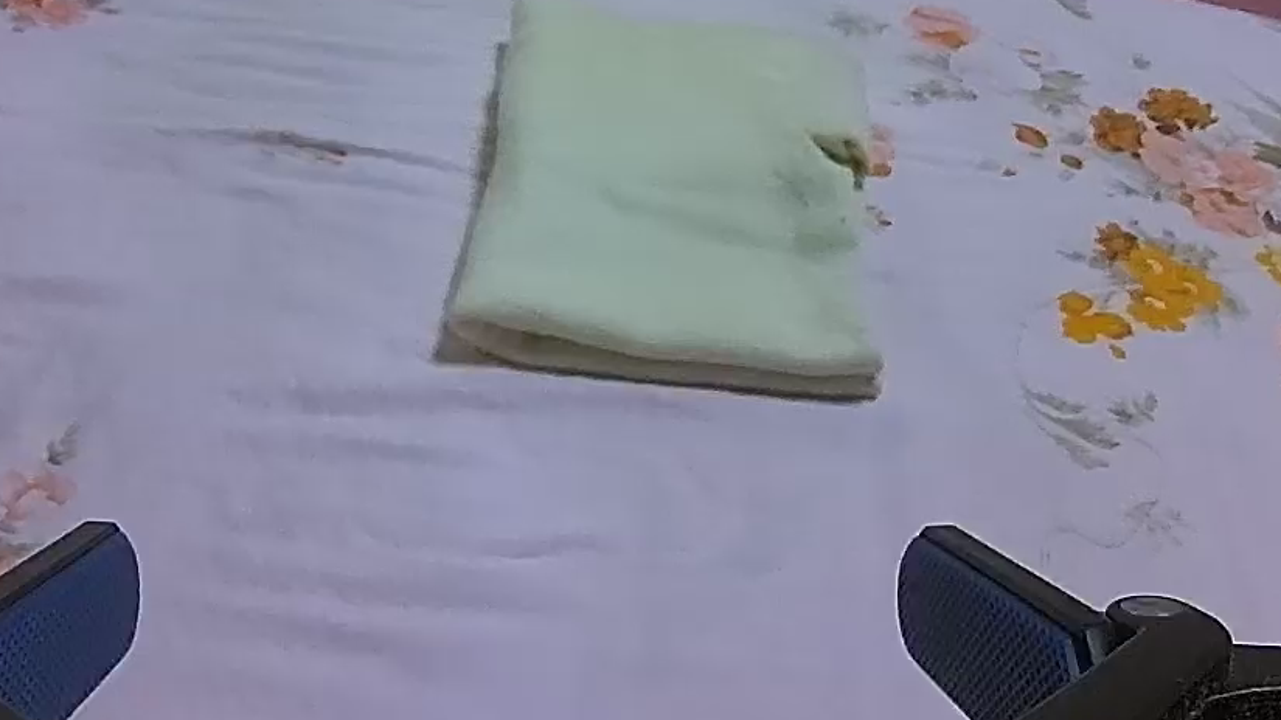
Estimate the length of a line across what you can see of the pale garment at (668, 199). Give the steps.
Physical size ≈ 17.0 cm
Opposite edges: (491, 168), (857, 233)
Apparent size = √((857 − 491)² + (233 − 168)²) = 372 px
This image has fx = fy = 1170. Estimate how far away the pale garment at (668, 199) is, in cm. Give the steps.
Depth = focal length × physical size / apparent size = 1170 × 17.0 / 372 = 53.5 cm
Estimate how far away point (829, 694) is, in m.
0.36
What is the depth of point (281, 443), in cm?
44.0
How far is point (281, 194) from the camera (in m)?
0.56
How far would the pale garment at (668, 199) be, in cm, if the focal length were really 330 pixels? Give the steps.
Depth = focal length × physical size / apparent size = 330 × 17.0 / 372 = 15.1 cm
